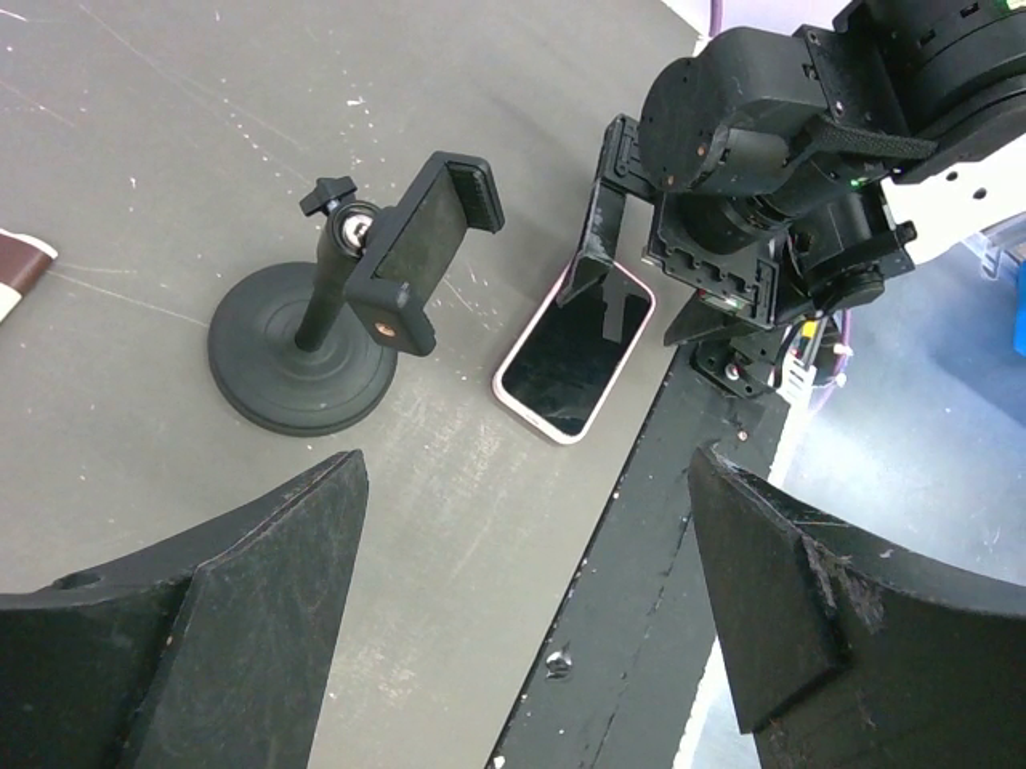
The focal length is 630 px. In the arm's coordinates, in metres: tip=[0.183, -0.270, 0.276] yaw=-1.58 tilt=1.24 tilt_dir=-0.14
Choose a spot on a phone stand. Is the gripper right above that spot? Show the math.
Phone stand: pixel (308, 337)
Where the gripper would land: (375, 551)
Error right in the image ≈ -0.054 m
Error up in the image ≈ 0.114 m
Image right, in the arm's axes = (cos(yaw), sin(yaw)) = (cos(-1.58), sin(-1.58)) = (-0.009, -1.000)
Image up, in the arm's axes = (-sin(yaw), cos(yaw)) = (1.000, -0.009)
Move = error right × image right + error up × image up = -0.054 × (-0.009, -1.000) + 0.114 × (1.000, -0.009) = (0.114, 0.053) m
Goal = tip + move = (0.183, -0.270) + (0.114, 0.053) = (0.297, -0.217) m
Distance to move = √(0.114² + 0.053²) = 0.126 m
Lined up (within 0.02 m)? 0.126 ≥ 0.02, so no
